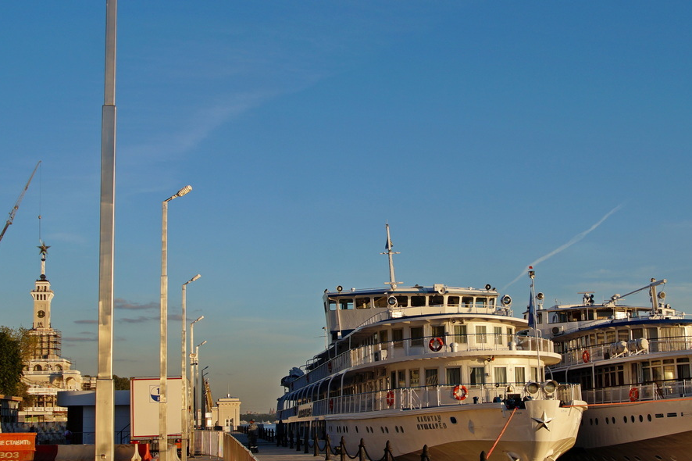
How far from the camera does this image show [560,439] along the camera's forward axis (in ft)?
79.4

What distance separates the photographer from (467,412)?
25418mm

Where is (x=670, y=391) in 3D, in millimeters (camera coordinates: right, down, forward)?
(12553, 6237, 31319)

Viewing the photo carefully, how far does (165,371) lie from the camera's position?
24083 mm

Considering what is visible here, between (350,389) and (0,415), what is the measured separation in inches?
1962

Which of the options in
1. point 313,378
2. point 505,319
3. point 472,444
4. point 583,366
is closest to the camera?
point 472,444

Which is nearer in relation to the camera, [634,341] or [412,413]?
[412,413]

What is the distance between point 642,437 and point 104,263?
26.0m

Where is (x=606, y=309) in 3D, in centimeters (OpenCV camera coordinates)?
(1414, 427, 4441)

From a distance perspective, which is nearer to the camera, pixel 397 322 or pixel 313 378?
pixel 397 322

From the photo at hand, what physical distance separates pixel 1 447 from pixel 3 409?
57.8 metres

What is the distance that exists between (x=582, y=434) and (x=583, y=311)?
39.5 ft

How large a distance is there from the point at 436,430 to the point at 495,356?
11.8 ft

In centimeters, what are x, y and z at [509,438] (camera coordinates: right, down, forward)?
(486, 618, 2425)

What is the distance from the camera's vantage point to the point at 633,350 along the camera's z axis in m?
34.5

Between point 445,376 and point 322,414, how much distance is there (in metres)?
12.0

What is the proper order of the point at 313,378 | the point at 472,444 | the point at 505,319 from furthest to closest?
the point at 313,378, the point at 505,319, the point at 472,444

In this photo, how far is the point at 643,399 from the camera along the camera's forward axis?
102 ft

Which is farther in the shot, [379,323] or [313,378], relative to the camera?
[313,378]

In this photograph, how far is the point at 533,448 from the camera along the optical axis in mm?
23761

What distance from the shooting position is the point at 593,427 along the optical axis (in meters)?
32.9

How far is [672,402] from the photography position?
28.1 metres

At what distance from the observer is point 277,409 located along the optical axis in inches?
2960
